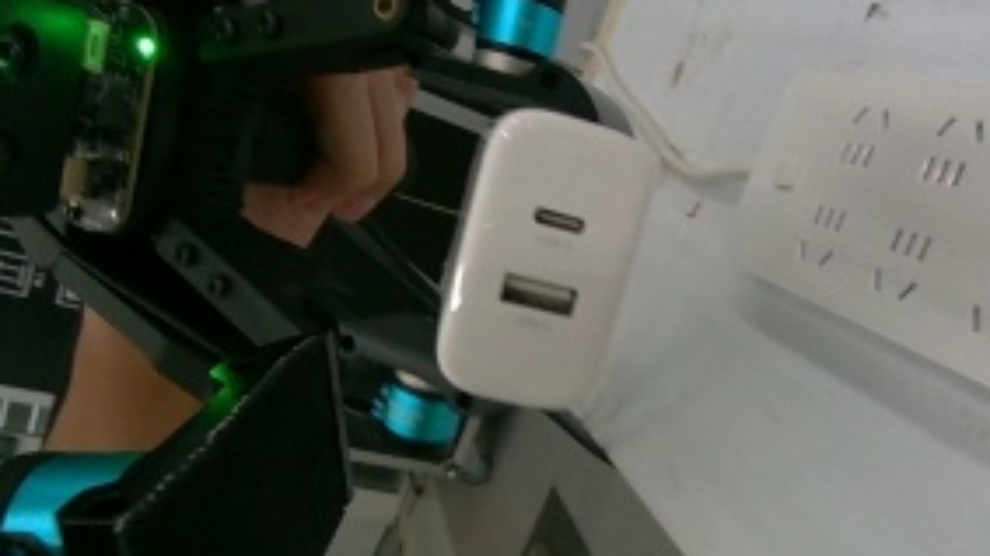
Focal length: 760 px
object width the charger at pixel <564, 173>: 1.1 inches
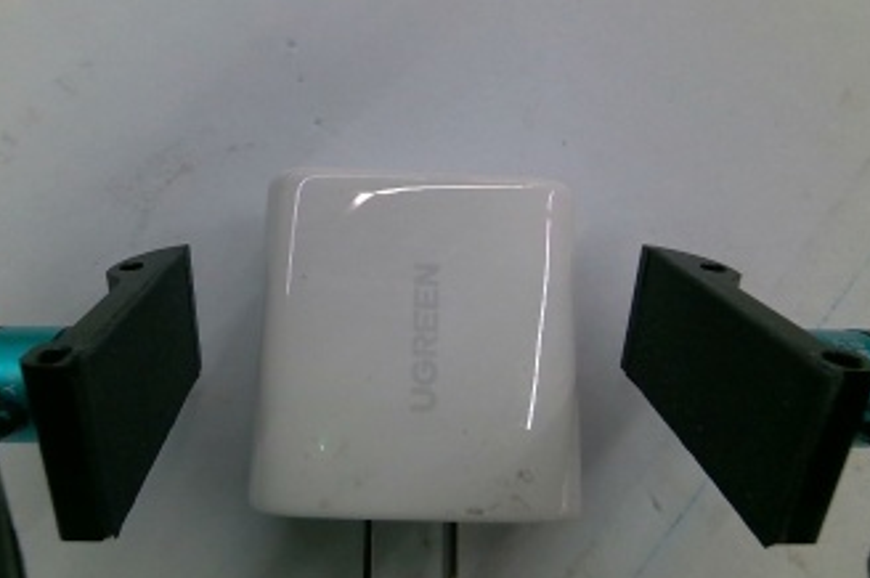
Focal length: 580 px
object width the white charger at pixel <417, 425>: 1.7 inches
